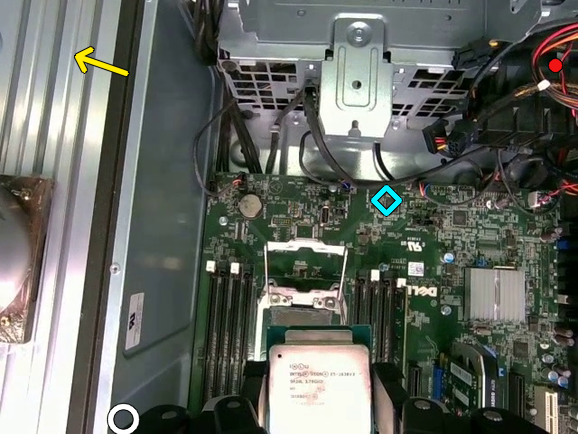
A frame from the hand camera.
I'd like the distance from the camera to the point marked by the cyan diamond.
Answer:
about 31.2 cm
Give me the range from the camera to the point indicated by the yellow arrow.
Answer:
about 36.7 cm
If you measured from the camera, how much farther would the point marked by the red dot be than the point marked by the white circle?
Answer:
about 3.4 cm
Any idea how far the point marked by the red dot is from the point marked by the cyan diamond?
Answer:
about 14.7 cm
